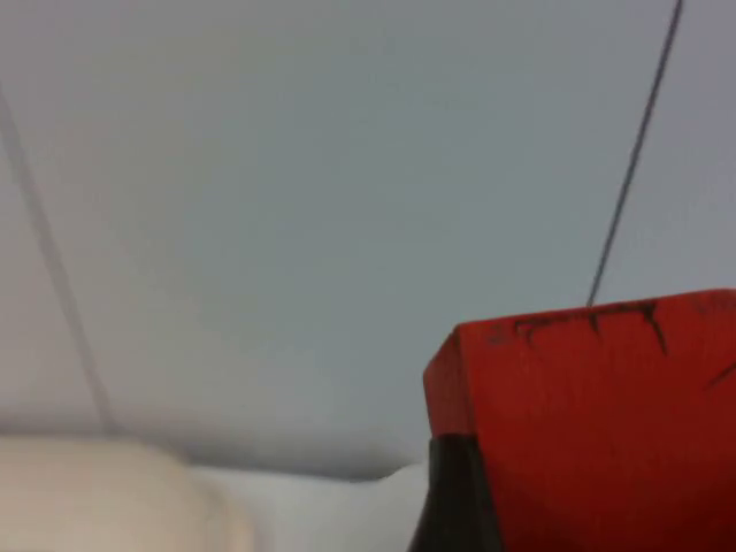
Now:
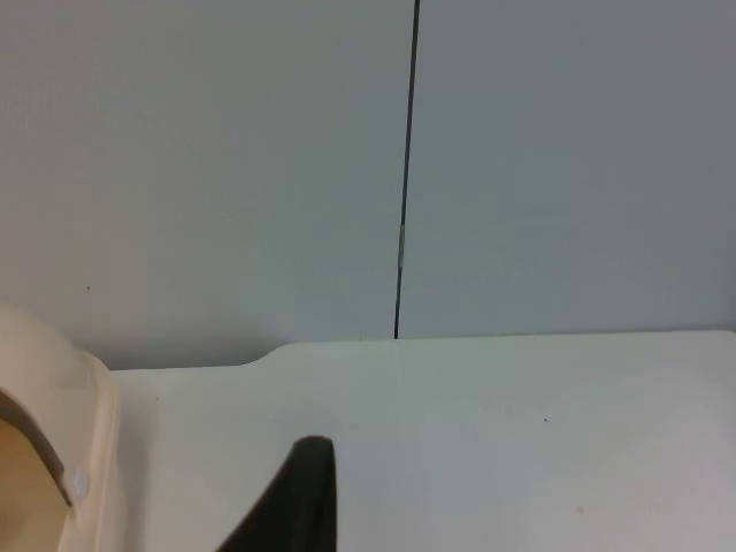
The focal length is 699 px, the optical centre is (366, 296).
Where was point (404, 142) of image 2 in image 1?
[594, 286]
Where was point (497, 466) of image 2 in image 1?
out of view
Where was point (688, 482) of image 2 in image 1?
out of view
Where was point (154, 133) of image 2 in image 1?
[315, 250]
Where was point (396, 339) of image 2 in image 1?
hidden
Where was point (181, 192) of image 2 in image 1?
[331, 308]
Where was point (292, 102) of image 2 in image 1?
[474, 235]
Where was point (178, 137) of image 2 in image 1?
[341, 256]
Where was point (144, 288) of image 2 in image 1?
[272, 393]
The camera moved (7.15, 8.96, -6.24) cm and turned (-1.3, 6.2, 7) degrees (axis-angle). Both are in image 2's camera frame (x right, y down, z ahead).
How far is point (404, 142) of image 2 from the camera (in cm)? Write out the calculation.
In image 1: (594, 286)
Lens distortion: small
With the camera's turn undone = (594, 286) rotated by (1.3, -6.2, -7) degrees = (509, 248)
Shift in y = 248 − 142 = 106 px
Pixels from centre = 248 − 296 = -48 px
Depth = (focal length × move down − pixels from centre × move ahead) ÷ shift = (699 × 8.96 − (-48) × (-6.24)) ÷ 106 = (6263.04 − 299.52) ÷ 106 = 5963.52 ÷ 106 = 56.3 cm
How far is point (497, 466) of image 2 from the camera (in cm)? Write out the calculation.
In image 1: out of view, so can't triangulate
Estimated depth ≈ 59.6 cm
